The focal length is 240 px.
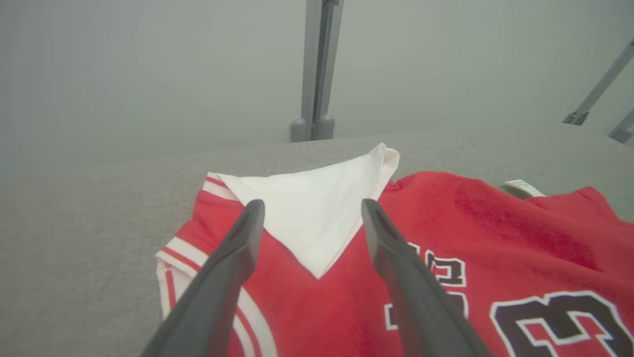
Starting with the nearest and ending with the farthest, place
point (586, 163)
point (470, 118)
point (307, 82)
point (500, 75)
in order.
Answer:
point (586, 163), point (307, 82), point (500, 75), point (470, 118)

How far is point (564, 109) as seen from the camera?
0.831 m

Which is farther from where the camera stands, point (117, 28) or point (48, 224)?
point (117, 28)

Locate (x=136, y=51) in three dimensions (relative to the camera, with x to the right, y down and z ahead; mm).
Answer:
(-312, -238, 405)

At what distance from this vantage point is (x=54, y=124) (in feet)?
1.440

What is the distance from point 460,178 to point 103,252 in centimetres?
27.8

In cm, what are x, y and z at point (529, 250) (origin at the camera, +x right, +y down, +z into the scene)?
(14.8, 4.2, 16.4)

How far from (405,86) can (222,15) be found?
43.6 centimetres

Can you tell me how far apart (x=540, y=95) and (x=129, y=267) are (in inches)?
42.70

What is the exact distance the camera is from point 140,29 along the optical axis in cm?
38.7

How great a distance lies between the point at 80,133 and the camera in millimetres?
465

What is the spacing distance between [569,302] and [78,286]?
298 mm

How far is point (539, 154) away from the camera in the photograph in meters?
0.314

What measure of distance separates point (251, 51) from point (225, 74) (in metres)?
0.069

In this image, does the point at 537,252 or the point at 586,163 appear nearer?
the point at 537,252

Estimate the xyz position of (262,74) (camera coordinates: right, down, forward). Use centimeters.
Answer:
(-11.2, -23.5, 49.4)

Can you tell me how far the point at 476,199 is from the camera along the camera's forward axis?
19.2 cm

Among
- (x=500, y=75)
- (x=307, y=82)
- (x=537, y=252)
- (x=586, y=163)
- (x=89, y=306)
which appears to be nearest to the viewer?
(x=89, y=306)

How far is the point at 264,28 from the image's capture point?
440 mm

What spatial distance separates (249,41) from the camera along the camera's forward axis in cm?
44.7

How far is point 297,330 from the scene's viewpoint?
0.123m

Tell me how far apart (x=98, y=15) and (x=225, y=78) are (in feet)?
0.680

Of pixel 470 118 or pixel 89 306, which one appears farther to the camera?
pixel 470 118
